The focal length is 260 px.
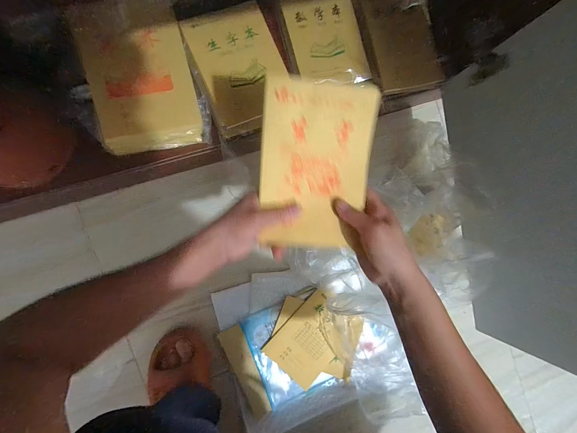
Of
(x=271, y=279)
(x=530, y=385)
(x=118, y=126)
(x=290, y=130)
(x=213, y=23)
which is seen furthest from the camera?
(x=530, y=385)

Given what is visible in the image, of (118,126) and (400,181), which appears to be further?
(400,181)

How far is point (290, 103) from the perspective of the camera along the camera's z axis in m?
0.275

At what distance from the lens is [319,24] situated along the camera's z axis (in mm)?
449

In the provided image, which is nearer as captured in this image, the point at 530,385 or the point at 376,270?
the point at 376,270

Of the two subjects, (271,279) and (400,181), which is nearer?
(400,181)

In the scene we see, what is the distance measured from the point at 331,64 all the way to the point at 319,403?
659 millimetres

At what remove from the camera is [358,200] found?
32.1 cm

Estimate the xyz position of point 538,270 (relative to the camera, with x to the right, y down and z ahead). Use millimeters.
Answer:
(362, 78, 373)

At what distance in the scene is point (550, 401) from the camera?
1.347 meters

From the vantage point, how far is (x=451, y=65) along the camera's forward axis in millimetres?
477

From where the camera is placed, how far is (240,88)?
41.1cm

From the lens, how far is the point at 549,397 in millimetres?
1359

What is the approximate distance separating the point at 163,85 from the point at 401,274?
0.402m

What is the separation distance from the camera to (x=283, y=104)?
273 mm

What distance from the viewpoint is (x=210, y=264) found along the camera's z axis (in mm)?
296

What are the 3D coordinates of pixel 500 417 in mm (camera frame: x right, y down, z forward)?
(201, 191, 245)

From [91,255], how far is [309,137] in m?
0.472

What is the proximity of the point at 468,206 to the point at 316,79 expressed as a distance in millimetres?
352

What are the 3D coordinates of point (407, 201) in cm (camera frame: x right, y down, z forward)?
(20.9, -2.7, 45.1)

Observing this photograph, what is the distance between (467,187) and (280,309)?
0.421m

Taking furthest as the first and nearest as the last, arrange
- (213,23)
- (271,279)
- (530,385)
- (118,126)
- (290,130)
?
(530,385), (271,279), (213,23), (118,126), (290,130)

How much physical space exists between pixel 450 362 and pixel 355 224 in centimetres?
16.8
